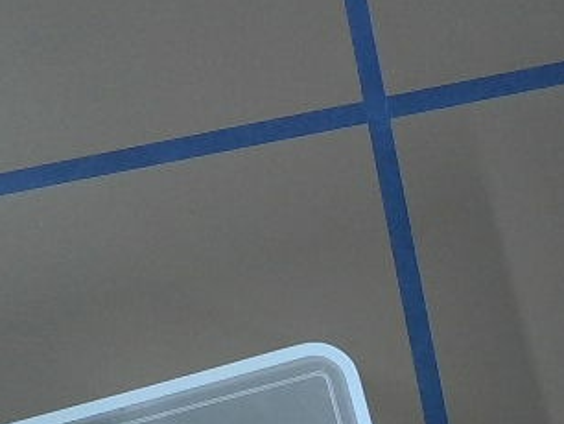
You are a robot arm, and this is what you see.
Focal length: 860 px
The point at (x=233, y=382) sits 375 millimetres from the camera.
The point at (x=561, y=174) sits 372 millimetres from the camera.
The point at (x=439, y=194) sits 377 millimetres from the camera.
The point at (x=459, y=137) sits 378 millimetres from the camera.
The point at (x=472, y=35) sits 383 millimetres from the camera.
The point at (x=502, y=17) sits 382 millimetres from the camera.
